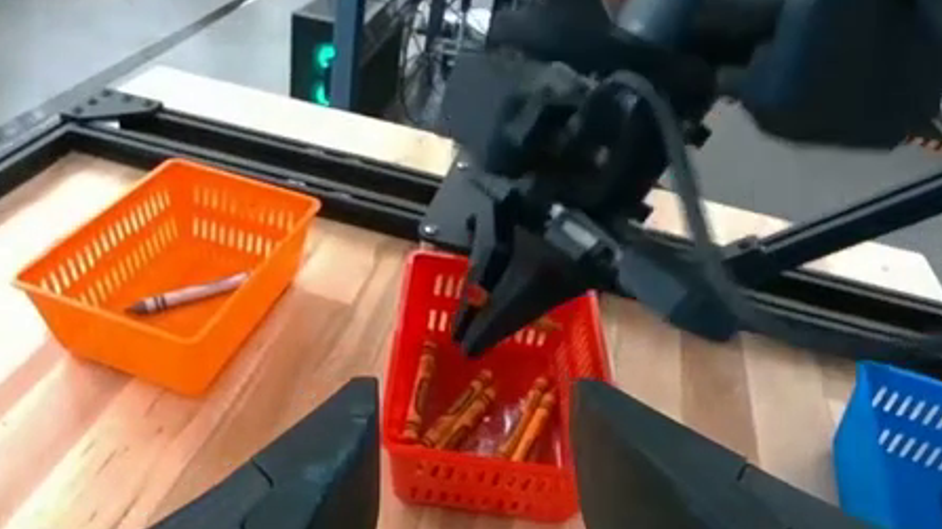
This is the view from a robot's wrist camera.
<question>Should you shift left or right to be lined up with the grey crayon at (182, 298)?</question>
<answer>left</answer>
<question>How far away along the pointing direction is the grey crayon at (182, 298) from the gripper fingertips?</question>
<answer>approx. 304 mm</answer>
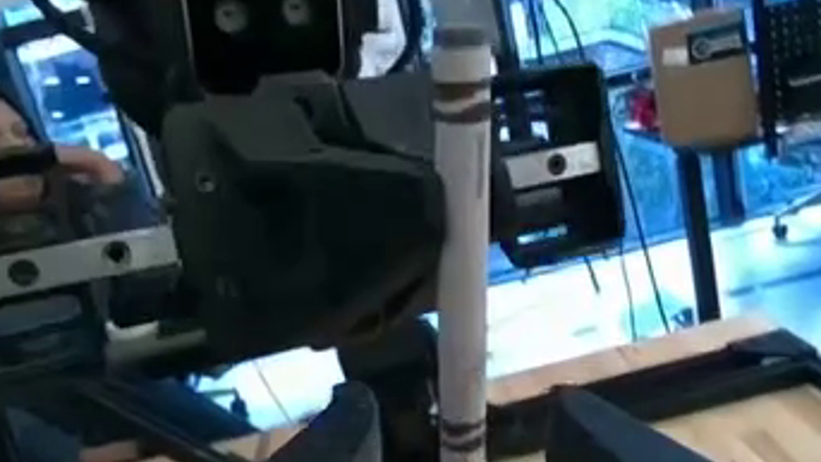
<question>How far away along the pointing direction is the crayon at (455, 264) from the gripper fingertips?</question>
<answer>approx. 31 mm</answer>
